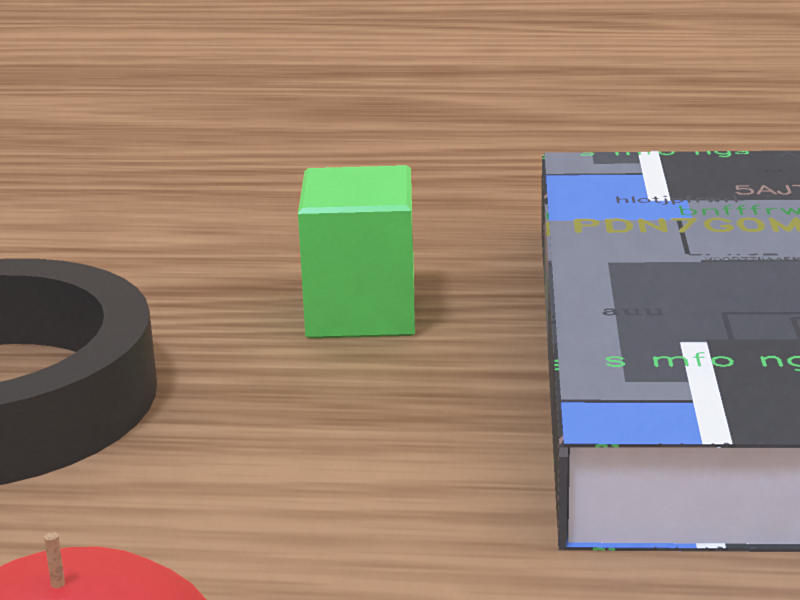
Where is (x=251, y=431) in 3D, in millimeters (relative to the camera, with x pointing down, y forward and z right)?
(37, 458, -42)

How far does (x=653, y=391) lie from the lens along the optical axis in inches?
16.09

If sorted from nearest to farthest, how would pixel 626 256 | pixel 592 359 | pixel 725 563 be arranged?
pixel 725 563
pixel 592 359
pixel 626 256

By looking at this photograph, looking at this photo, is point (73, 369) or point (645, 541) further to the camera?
point (73, 369)

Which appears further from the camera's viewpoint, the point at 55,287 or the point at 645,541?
the point at 55,287

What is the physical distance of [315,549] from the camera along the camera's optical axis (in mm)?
403

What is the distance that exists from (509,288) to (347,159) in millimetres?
144

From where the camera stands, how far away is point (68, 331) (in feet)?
1.660

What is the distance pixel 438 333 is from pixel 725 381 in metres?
0.123

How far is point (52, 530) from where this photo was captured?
414 millimetres

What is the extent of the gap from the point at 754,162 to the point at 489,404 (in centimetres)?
15.2

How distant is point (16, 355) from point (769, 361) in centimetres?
23.3

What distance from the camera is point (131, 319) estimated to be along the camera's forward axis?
0.472 metres

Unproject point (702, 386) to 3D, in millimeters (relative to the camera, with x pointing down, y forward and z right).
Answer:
(22, 410, 77)

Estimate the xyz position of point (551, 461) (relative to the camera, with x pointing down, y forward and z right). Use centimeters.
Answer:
(4.4, 43.8, 4.1)

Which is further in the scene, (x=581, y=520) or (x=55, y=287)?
(x=55, y=287)

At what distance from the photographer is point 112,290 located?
49.1cm

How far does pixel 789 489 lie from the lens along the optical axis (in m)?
0.390

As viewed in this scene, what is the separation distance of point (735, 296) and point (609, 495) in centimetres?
9.2

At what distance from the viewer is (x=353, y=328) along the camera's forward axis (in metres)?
0.508

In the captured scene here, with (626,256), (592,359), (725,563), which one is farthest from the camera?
(626,256)

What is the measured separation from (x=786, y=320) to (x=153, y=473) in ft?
0.584

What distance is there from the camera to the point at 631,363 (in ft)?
1.388
